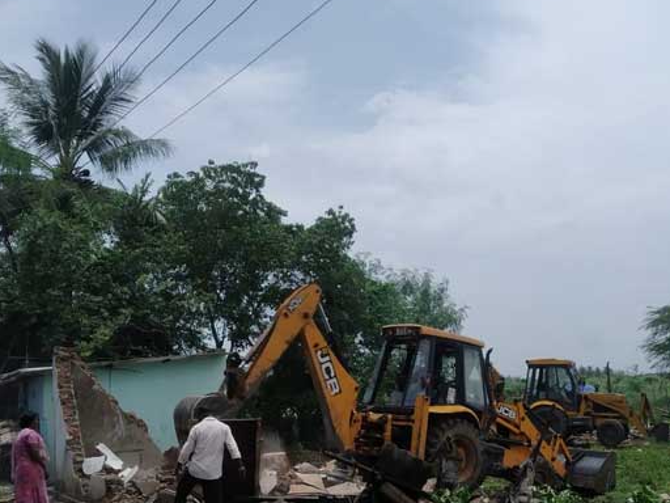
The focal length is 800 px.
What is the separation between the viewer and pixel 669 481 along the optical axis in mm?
14254

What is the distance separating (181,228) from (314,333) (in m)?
11.5

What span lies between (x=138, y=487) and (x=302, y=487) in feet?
9.01

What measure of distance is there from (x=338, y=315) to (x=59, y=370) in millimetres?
8604

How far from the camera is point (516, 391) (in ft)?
117

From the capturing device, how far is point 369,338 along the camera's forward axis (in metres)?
22.8

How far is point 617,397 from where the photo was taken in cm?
2363

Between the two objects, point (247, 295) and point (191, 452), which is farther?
point (247, 295)

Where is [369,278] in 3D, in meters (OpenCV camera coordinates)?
(1.05, 0.81, 23.85)

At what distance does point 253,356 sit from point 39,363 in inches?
538

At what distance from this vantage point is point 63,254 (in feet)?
73.2

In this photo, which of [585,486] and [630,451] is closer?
[585,486]

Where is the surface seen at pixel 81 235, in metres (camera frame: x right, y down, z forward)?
(-7.03, -0.43, 22.81)

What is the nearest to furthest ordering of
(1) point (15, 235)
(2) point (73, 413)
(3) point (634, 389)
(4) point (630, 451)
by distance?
(2) point (73, 413) → (4) point (630, 451) → (1) point (15, 235) → (3) point (634, 389)

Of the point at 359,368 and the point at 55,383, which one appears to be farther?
the point at 359,368

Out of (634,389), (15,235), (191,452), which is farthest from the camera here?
(634,389)

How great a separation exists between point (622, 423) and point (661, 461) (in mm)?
6000

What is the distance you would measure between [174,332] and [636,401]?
2266 cm

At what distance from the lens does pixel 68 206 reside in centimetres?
2584

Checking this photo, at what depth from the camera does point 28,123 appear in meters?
27.1

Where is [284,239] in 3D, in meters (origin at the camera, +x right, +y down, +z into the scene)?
(-1.39, -0.34, 22.44)

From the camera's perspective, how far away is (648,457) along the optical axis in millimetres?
17989

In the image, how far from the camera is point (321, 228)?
2257 cm
